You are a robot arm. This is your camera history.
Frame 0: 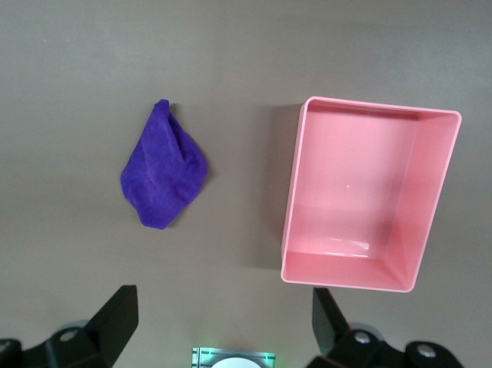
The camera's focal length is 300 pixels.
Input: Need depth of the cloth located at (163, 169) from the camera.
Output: 56 cm
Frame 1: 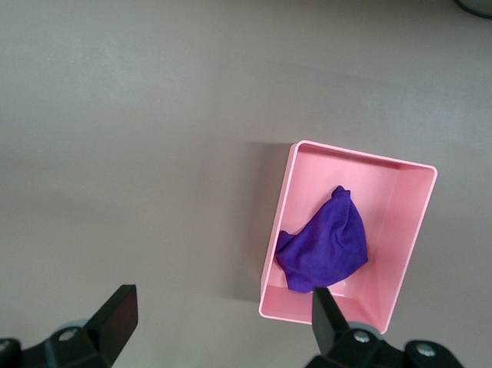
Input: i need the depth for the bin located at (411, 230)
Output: 53 cm
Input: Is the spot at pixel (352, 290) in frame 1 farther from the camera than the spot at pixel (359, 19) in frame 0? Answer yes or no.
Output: yes
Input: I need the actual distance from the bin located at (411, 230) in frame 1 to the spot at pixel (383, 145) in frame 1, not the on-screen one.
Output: 17 cm
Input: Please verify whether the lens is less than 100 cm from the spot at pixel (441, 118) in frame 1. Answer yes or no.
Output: yes
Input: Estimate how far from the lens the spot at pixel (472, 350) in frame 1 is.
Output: 67 cm
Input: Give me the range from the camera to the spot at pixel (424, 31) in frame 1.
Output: 54 cm
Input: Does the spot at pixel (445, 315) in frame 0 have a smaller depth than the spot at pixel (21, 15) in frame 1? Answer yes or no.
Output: no
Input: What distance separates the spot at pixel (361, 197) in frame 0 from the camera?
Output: 59 cm
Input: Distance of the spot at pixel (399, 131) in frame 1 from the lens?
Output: 57 cm
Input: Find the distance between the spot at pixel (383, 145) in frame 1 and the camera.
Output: 58 cm
